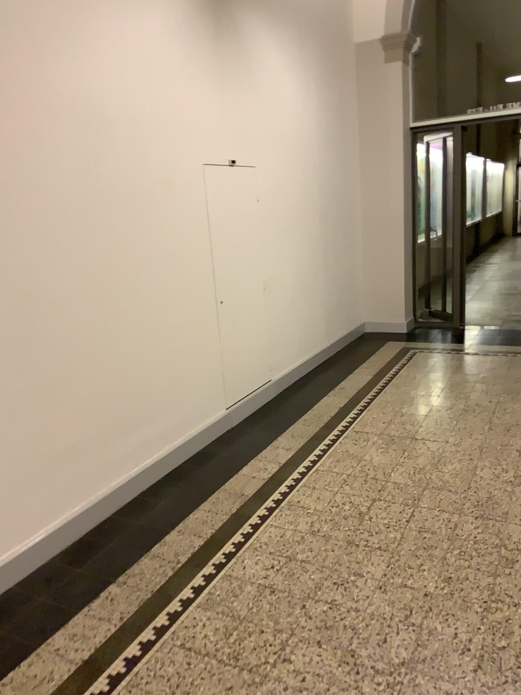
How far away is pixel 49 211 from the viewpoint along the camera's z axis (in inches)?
99.1

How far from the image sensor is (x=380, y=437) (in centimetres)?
359

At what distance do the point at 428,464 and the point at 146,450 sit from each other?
1.58 metres

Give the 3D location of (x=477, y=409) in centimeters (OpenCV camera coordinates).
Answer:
(148, 47, 389)

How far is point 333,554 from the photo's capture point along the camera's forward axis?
8.00 ft

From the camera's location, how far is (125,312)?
9.86ft

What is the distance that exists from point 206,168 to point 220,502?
2.02 metres

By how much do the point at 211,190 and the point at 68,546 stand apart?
224cm

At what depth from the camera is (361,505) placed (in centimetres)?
281

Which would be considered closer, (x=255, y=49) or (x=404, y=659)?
(x=404, y=659)

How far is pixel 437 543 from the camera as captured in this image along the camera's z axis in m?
2.46

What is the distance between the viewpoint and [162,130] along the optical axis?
3195 millimetres

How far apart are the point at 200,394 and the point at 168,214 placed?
1.14m

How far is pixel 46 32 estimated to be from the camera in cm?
246

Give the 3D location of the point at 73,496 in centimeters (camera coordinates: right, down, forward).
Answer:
(-88, 75, 273)

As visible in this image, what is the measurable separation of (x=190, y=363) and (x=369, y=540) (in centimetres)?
157

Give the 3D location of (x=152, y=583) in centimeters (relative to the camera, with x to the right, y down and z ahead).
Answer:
(-43, 98, 232)

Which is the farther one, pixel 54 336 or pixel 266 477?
pixel 266 477

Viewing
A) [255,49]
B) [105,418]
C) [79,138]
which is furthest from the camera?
[255,49]

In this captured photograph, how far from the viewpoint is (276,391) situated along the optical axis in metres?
4.57

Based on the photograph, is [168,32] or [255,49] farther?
[255,49]

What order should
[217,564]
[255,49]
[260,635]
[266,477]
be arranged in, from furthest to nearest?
1. [255,49]
2. [266,477]
3. [217,564]
4. [260,635]

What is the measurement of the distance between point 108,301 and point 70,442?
713 millimetres
